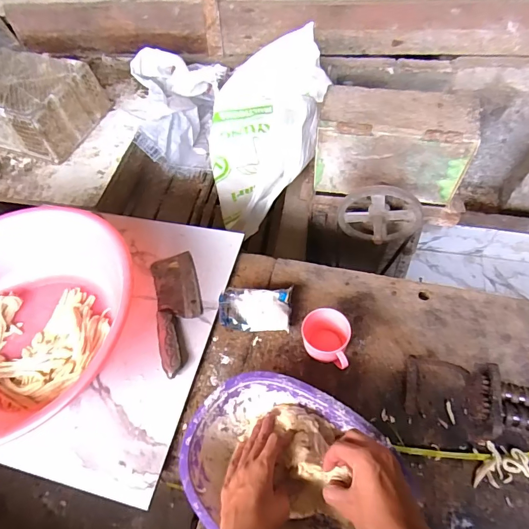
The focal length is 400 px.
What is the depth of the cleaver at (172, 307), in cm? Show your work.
Endpoints: (161, 259), (174, 377)
Actual size ≈ 21.5 cm
Apparent size = sqrt((174 - 161)^2 + (377 - 259)^2) = 119 px
Distance = focal length * actual size / apparent size = 400 * 21.5 / 119 = 72.3 cm
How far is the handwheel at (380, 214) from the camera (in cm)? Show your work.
Endpoints: (337, 214), (423, 214)
Actual size ≈ 21.0 cm
Apparent size = 423 - 337 = 86 px
Distance = focal length * actual size / apparent size = 400 * 21.0 / 86 = 97.7 cm
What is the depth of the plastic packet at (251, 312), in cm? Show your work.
Endpoints: (218, 310), (290, 310)
Actual size ≈ 12.8 cm
Apparent size = 290 - 218 = 72 px
Distance = focal length * actual size / apparent size = 400 * 12.8 / 72 = 71.1 cm
